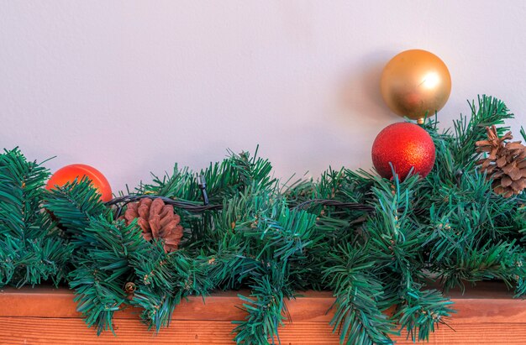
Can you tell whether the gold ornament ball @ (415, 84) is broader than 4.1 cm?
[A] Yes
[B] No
[A] Yes
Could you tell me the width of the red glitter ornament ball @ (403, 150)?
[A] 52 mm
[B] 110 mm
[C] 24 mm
[A] 52 mm
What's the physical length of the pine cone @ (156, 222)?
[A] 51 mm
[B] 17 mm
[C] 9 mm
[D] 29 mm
[A] 51 mm
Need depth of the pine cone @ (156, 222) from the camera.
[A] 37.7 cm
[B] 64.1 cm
[B] 64.1 cm
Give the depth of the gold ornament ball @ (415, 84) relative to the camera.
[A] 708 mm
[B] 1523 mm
[A] 708 mm
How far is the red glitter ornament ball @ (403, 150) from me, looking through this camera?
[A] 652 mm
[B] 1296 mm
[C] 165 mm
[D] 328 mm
[A] 652 mm
